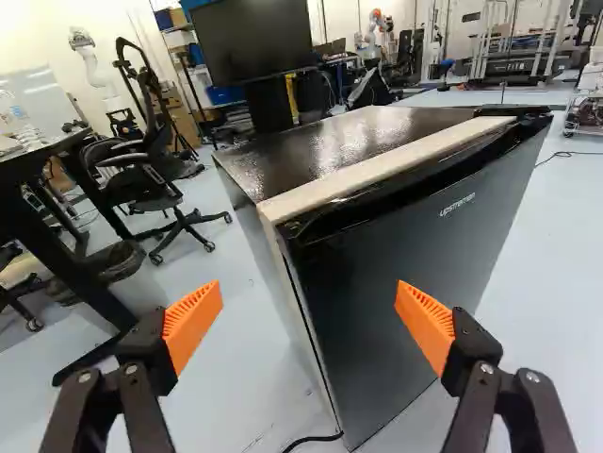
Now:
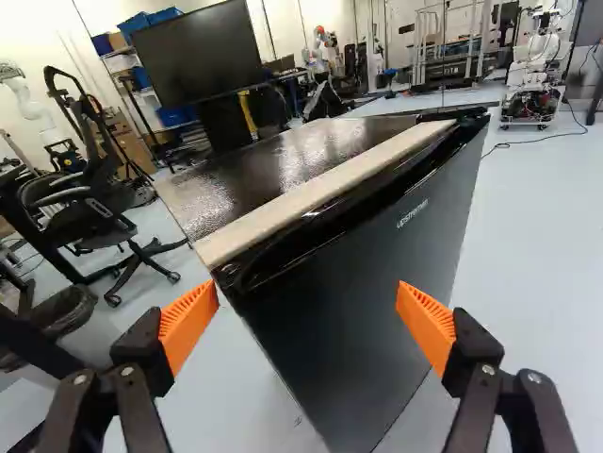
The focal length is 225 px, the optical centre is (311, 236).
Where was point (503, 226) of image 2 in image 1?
[549, 241]
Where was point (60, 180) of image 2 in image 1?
[120, 145]
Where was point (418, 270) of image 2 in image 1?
[452, 263]
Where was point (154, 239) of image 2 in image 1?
[195, 209]
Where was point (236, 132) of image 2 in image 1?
[278, 115]
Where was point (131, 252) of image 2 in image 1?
[175, 218]
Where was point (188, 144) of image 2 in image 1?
[232, 124]
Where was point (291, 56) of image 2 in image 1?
[342, 39]
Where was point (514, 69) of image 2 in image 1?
[588, 71]
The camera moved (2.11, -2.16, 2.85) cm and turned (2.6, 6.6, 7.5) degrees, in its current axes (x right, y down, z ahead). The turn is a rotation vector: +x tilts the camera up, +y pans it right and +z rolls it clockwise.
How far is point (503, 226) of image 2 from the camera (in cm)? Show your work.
In image 1: (549, 241)
Lens distortion: too large to triangulate
Depth by eye ≈ 129.3 cm
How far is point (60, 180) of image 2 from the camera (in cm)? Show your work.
In image 1: (120, 145)
Lens distortion: too large to triangulate
Depth by eye ≈ 131.1 cm
